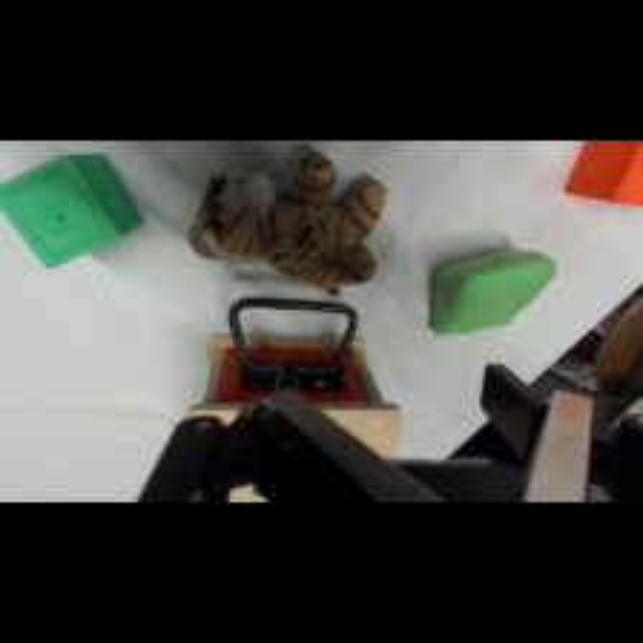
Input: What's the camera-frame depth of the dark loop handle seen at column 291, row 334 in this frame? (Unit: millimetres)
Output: 342 millimetres.
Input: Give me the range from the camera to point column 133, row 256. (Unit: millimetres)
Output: 294 millimetres.
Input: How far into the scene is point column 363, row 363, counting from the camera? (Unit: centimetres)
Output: 33.1 centimetres.
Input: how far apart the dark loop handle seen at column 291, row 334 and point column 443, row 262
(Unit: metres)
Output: 0.162 metres.
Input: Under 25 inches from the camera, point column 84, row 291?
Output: Yes.
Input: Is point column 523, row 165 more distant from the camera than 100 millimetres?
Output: Yes.
